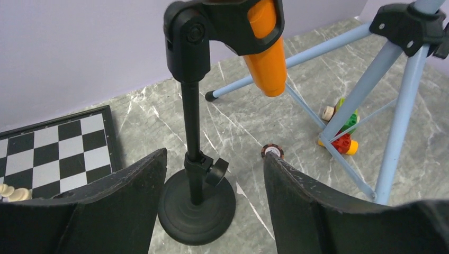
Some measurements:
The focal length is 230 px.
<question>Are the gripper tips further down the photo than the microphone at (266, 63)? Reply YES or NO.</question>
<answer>YES</answer>
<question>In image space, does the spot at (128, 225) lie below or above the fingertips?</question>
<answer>below</answer>
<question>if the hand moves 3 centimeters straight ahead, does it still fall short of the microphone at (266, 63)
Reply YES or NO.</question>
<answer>YES</answer>
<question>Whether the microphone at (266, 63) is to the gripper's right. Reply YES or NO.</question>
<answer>YES</answer>
